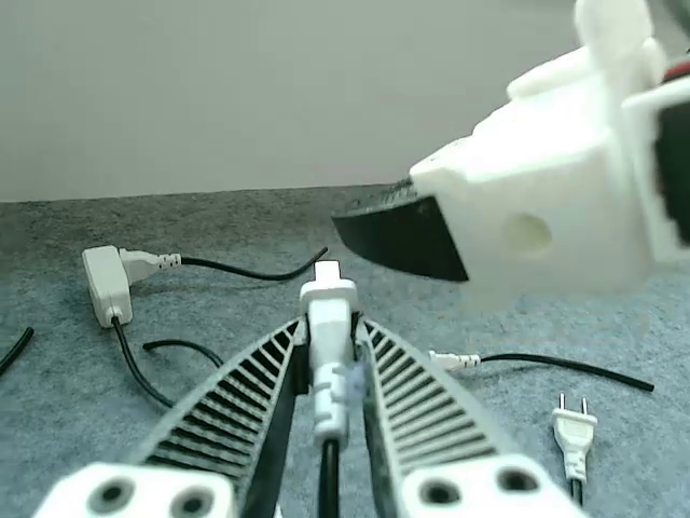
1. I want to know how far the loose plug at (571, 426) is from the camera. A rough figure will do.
0.29 meters
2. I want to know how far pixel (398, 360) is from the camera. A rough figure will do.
0.11 meters
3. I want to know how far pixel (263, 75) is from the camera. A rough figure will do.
0.43 meters
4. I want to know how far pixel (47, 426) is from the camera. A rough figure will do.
0.27 meters
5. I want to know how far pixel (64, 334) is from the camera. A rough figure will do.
0.34 meters
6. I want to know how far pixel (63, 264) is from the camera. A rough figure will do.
0.41 meters
